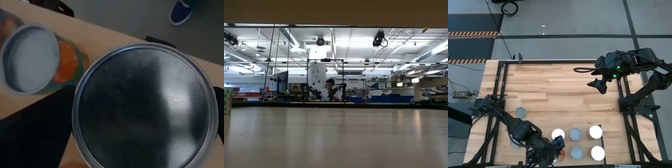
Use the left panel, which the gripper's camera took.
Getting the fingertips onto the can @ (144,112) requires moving 3 mm to the left, 1 mm down and 13 mm back.
